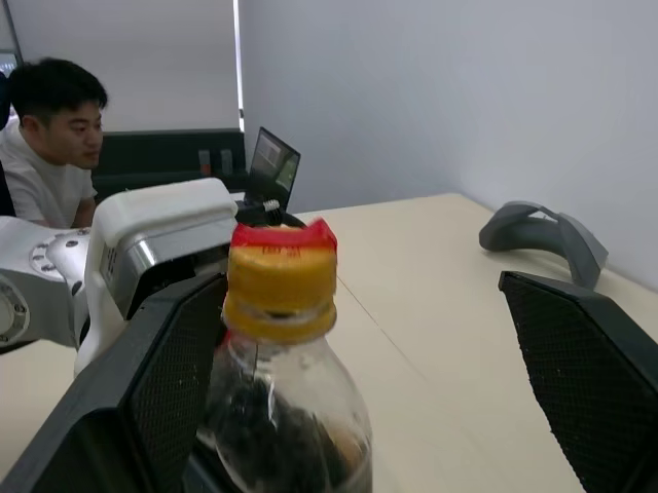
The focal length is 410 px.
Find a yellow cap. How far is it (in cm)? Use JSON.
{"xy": [282, 267], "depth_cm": 9.0}
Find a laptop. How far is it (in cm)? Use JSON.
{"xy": [275, 163], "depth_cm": 92.5}
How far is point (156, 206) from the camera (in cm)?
12.3
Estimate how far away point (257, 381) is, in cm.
10.5
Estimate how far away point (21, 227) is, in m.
0.21
